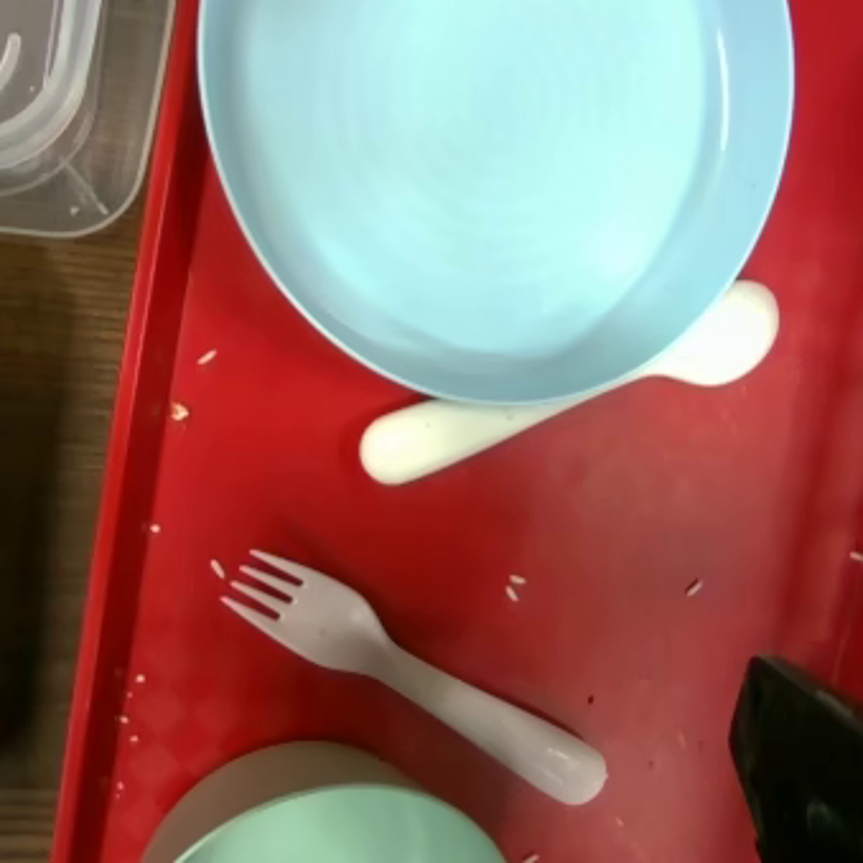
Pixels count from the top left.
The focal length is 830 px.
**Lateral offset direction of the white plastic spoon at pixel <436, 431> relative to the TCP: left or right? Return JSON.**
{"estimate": "right"}

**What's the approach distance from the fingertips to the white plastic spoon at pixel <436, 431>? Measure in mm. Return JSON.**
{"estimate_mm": 152}

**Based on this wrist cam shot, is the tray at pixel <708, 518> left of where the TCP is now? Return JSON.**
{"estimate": false}

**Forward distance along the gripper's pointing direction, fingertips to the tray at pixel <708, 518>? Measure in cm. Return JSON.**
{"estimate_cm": 17.5}

